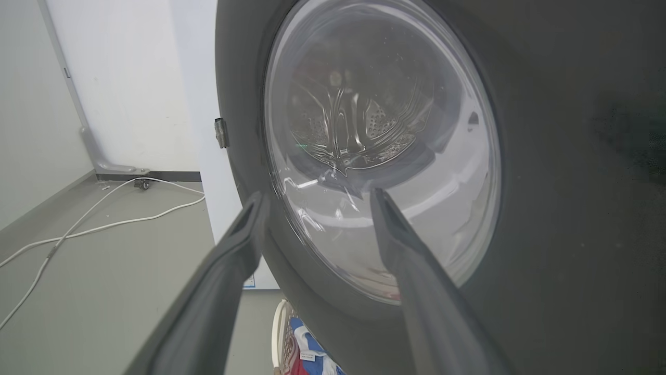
Q1. What is the depth value of the spot at column 309, row 350? Use metres.
A1. 0.431 metres

Q2. How far is the spot at column 120, row 164 away from the spot at column 133, row 156? Use metres.
A2. 0.080 metres

Q3. Tell me the distance from the viewpoint to the spot at column 86, row 296. Use metres.
A3. 0.630 metres

Q4. The spot at column 130, row 240 — depth? Use metres.
A4. 0.808 metres

Q5. What's the camera depth reading for the spot at column 120, row 164? Use metres.
A5. 1.067 metres

Q6. Let me know the depth of the spot at column 133, row 156. Use metres.
A6. 1.054 metres

Q7. How far is it from the spot at column 102, row 103 over to the spot at column 86, row 296? Use metres.
A7. 0.702 metres

